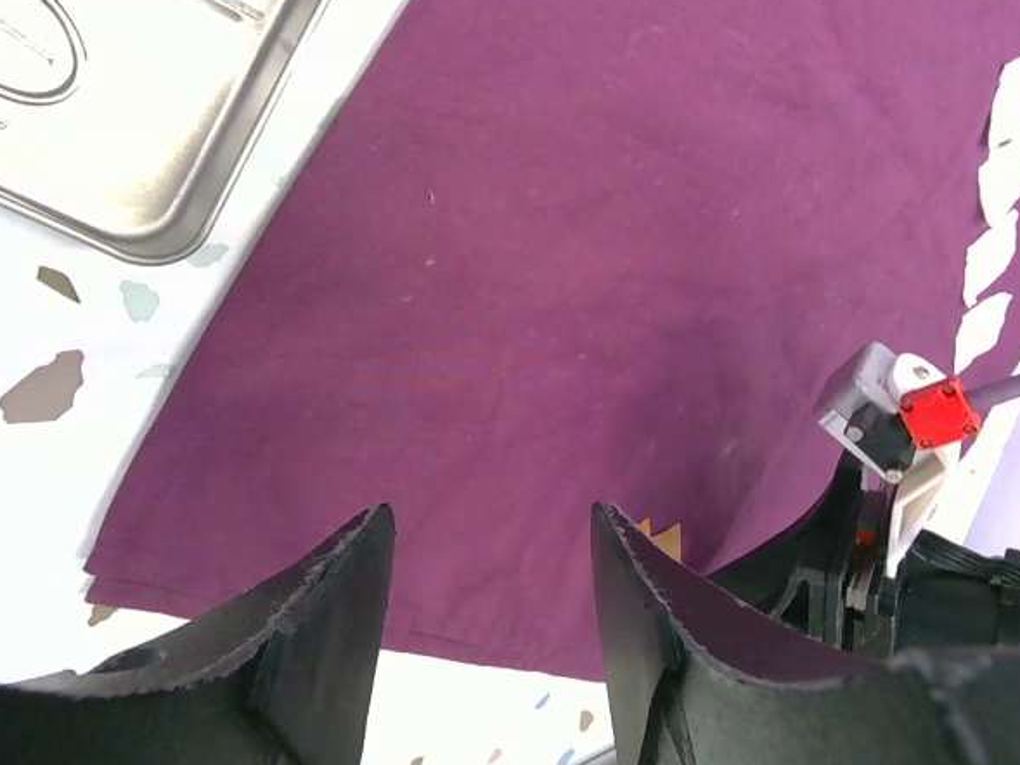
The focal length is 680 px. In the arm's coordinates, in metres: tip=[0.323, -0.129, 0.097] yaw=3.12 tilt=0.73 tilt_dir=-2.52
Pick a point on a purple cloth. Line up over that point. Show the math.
Purple cloth: pixel (572, 267)
Spot straight below the gripper: (346, 386)
Error right in the picture ~ 0.088 m
Error up in the picture ~ 0.026 m
Picture right, in the arm's axes = (cos(yaw), sin(yaw)) = (cos(3.12), sin(3.12)) = (-1.000, 0.022)
Picture up, in the arm's axes = (-sin(yaw), cos(yaw)) = (-0.022, -1.000)
Move = error right * picture right + error up * picture up = 0.088 * (-1.000, 0.022) + 0.026 * (-0.022, -1.000) = (-0.089, -0.024) m
Target = tip + move = (0.323, -0.129) + (-0.089, -0.024) = (0.234, -0.153) m
Length of the move = sqrt((-0.089)**2 + (-0.024)**2) = 0.092 m
Lined up before moving (within 0.02 m)? 0.092 >= 0.02, so no
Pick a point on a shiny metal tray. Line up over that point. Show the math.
Shiny metal tray: pixel (122, 94)
Spot straight below the gripper: (346, 386)
Error right in the picture ~ -0.045 m
Error up in the picture ~ 0.083 m
Picture right, in the arm's axes = (cos(yaw), sin(yaw)) = (cos(3.12), sin(3.12)) = (-1.000, 0.022)
Picture up, in the arm's axes = (-sin(yaw), cos(yaw)) = (-0.022, -1.000)
Move = error right * picture right + error up * picture up = -0.045 * (-1.000, 0.022) + 0.083 * (-0.022, -1.000) = (0.043, -0.084) m
Target = tip + move = (0.323, -0.129) + (0.043, -0.084) = (0.366, -0.213) m
Length of the move = sqrt(0.043**2 + (-0.084)**2) = 0.094 m
Lined up before moving (within 0.02 m)? 0.094 >= 0.02, so no
